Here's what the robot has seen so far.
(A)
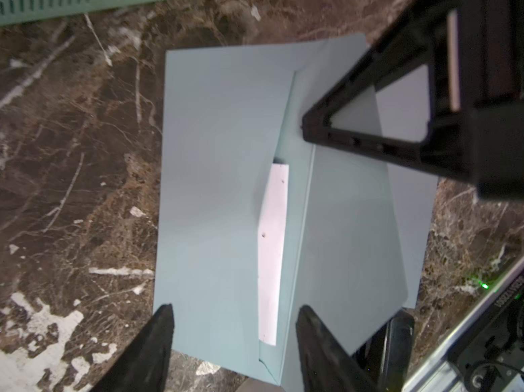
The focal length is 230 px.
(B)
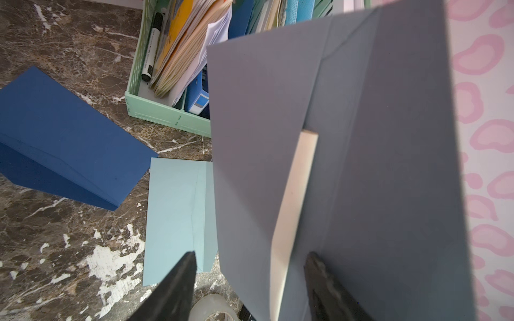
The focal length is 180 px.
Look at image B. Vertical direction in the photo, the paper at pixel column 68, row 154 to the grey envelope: up.
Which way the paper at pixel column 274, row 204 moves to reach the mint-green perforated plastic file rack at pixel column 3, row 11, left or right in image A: left.
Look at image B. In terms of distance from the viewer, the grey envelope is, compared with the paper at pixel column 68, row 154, closer.
